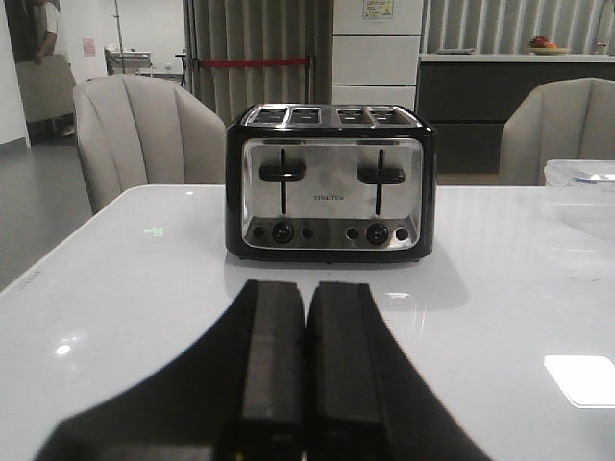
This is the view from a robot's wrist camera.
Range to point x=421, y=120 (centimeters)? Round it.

60 centimeters

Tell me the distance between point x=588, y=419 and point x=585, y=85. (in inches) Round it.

61 inches

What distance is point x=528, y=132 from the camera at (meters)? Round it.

1.61 meters

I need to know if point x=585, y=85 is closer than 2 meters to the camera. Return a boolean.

true

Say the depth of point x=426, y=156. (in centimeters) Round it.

54 centimeters

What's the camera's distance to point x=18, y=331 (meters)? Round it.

0.45 meters

